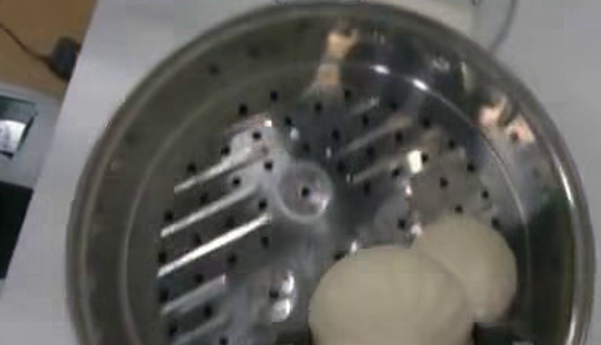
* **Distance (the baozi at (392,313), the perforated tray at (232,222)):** 15.8 cm
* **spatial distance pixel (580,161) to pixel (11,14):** 137.8 cm
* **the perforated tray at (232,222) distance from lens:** 35.3 cm
